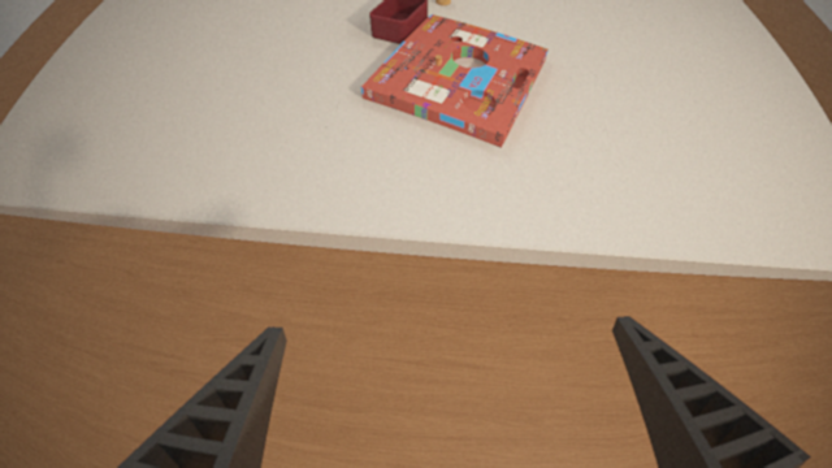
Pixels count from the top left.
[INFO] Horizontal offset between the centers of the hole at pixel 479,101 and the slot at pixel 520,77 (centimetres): 6.2
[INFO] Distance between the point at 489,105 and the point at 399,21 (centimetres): 15.5
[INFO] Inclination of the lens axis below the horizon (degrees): 61
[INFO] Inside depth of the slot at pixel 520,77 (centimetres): 1.2
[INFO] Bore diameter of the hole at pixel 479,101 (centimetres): 3.3
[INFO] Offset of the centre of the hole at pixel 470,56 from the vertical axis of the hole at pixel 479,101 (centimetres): 7.5
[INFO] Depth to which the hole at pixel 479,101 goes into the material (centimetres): 0.7
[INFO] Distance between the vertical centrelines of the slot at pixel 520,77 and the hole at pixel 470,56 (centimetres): 6.1
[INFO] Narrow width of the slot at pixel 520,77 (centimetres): 1.3
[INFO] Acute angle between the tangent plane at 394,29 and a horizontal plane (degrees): 90
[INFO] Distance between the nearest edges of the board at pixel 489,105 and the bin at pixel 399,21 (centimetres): 0.5
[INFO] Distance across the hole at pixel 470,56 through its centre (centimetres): 4.3
